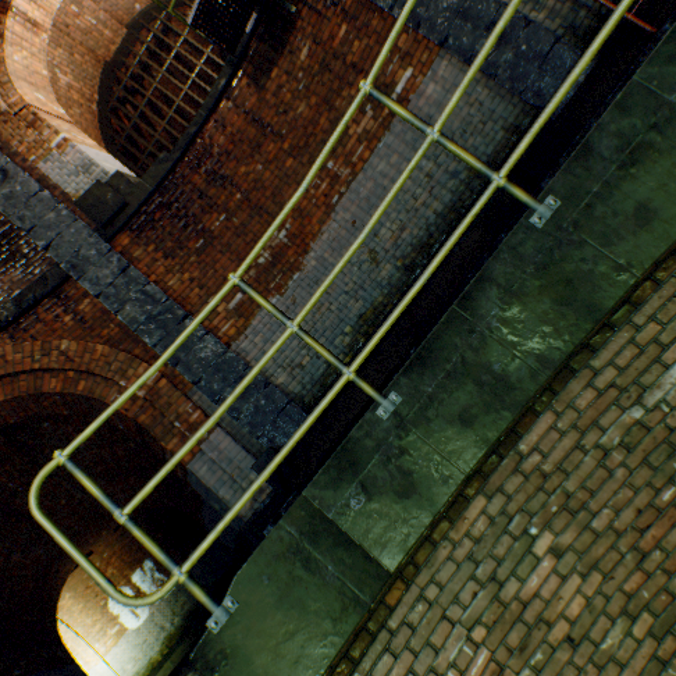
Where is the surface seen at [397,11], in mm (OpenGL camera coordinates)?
(738, 4011, -5316)

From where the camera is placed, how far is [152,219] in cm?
691

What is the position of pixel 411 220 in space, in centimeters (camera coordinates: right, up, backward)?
(102, 162, -603)

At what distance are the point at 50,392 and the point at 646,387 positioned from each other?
269 inches

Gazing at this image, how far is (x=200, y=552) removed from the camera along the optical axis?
8.36ft

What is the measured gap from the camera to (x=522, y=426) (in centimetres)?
287

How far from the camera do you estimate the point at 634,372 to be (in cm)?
266

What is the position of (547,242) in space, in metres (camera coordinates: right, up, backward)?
(1.18, 0.54, -2.42)

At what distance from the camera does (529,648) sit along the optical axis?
274 centimetres

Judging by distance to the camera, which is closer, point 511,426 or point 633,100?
point 633,100

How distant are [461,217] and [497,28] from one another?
358 cm

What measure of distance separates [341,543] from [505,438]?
123cm

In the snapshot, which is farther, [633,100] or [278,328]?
[278,328]

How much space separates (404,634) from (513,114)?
5.48 m

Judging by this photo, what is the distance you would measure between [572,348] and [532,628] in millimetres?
1770

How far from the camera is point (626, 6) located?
194cm

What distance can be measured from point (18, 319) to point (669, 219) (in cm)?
756

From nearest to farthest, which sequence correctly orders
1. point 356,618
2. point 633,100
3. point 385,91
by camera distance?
point 633,100
point 356,618
point 385,91

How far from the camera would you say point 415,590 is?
285 centimetres

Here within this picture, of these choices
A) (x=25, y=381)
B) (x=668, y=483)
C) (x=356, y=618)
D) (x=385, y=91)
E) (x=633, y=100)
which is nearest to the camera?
(x=633, y=100)

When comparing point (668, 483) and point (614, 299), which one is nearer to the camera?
point (614, 299)

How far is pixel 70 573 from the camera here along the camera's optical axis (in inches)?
587

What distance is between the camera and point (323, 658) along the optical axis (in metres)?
2.43
